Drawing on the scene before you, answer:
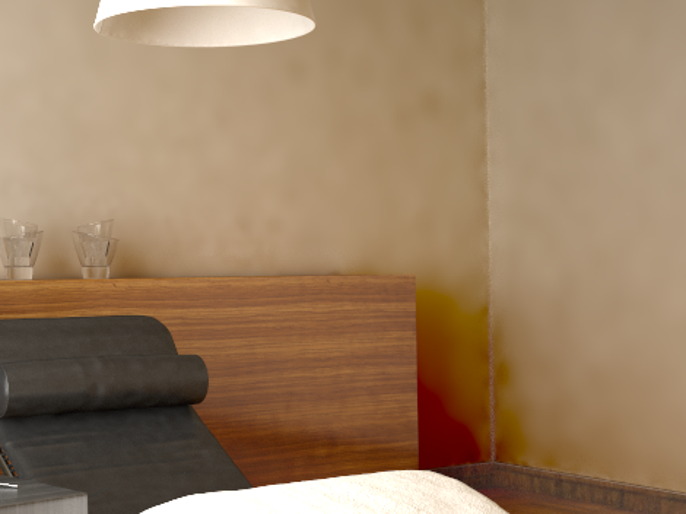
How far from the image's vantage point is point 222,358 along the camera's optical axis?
4245 millimetres

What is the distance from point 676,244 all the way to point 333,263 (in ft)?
4.19

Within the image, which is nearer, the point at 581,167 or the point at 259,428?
the point at 259,428

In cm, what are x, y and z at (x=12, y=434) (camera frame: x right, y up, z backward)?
(-79, -42, -303)

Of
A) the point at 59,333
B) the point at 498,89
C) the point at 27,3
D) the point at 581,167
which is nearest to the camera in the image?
the point at 59,333

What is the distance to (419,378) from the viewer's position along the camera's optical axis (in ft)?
17.5

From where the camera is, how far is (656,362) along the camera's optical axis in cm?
489

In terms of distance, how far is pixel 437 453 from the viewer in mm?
5383

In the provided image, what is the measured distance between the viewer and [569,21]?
522 centimetres

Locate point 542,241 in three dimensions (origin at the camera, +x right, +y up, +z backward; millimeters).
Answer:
(806, 64, -5341)

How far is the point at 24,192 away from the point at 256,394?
1.04 metres

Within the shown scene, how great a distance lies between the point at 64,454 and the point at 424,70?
284 cm

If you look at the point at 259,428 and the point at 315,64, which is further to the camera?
the point at 315,64

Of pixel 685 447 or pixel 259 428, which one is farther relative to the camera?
pixel 685 447

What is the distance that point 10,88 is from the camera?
14.0ft

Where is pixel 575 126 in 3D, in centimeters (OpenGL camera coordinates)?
(92, 52, -520)

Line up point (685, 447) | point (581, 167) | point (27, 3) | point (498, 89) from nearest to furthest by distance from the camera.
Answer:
1. point (27, 3)
2. point (685, 447)
3. point (581, 167)
4. point (498, 89)

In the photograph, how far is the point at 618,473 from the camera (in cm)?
504

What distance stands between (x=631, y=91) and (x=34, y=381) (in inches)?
111

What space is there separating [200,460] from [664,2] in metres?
2.69

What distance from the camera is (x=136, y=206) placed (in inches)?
179

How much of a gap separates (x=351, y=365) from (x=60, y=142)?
1.28m

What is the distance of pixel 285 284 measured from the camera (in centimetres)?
440
